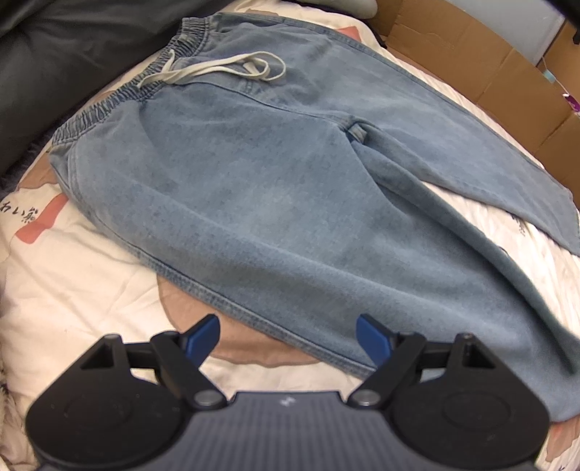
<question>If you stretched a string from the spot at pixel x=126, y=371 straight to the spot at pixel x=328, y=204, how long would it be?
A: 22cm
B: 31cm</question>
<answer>A</answer>
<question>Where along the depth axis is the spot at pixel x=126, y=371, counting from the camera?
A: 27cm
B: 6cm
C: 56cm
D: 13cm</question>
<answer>B</answer>
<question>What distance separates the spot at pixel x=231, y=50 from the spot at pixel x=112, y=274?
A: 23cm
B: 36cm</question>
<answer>B</answer>
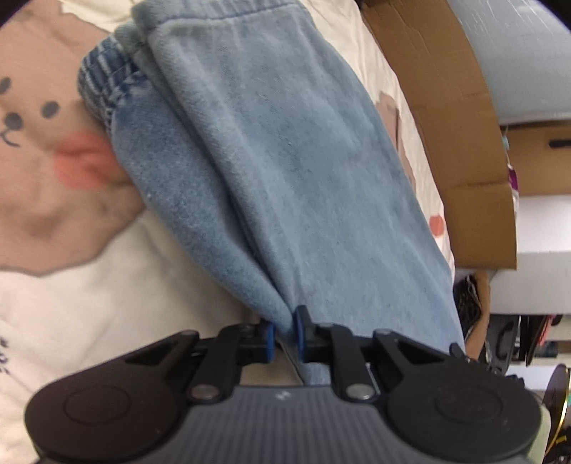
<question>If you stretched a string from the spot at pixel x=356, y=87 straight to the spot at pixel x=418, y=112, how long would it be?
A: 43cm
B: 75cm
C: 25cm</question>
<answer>A</answer>
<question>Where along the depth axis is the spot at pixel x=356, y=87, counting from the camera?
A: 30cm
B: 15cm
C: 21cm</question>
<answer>C</answer>
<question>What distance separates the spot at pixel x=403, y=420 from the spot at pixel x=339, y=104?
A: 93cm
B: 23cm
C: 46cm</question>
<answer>B</answer>
